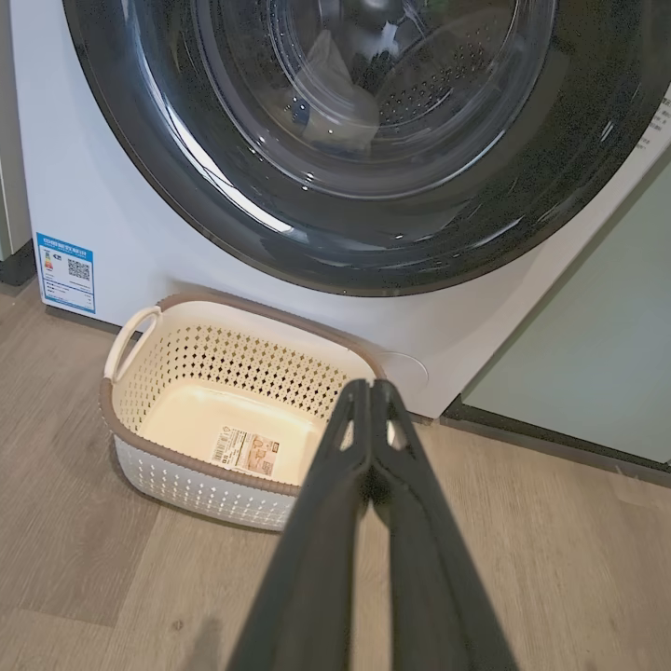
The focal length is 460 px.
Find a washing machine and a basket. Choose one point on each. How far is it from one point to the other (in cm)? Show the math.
Washing machine: pixel (355, 161), depth ≈ 45.8 cm
Basket: pixel (230, 376), depth ≈ 64.4 cm
Offset in the image plane ≈ 29.9 cm
Depth offset = 64.4 - 45.8 = 18.6 cm
Distance = sqrt(offset in the image plane^2 + depth offset^2) = sqrt(29.9^2 + 18.6^2) = 35.2 cm
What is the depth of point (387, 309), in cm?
58.1
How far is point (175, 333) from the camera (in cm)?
57.5
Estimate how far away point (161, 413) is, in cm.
59.7
